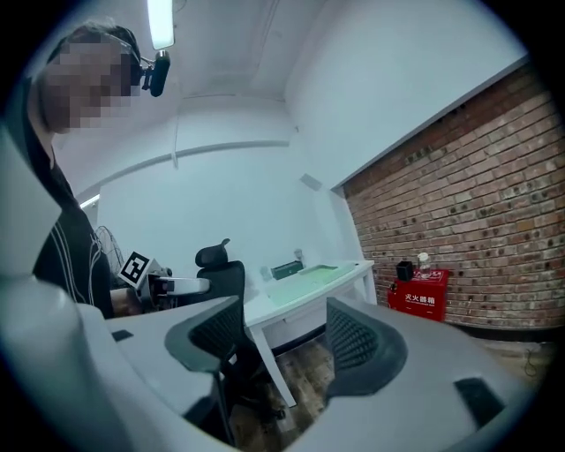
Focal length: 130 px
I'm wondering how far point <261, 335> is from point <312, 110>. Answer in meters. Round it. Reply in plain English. Straight-line distance, point <312, 110> to point <261, 335>: 1.9 m.
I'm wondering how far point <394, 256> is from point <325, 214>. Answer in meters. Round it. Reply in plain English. Straight-line distance, point <325, 214> to point <394, 256>: 0.8 m.
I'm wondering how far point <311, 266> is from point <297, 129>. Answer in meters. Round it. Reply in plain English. Straight-line distance, point <297, 129> to point <311, 266>: 1.6 m.
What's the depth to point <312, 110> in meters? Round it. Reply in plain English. The range from the camera to point <312, 110> is 1.1 m.
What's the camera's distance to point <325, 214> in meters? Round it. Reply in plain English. Point <325, 214> appears at a camera distance of 1.4 m.
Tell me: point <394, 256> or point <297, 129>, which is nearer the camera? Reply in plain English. Looking at point <394, 256> and point <297, 129>, the camera sits closer to point <394, 256>.
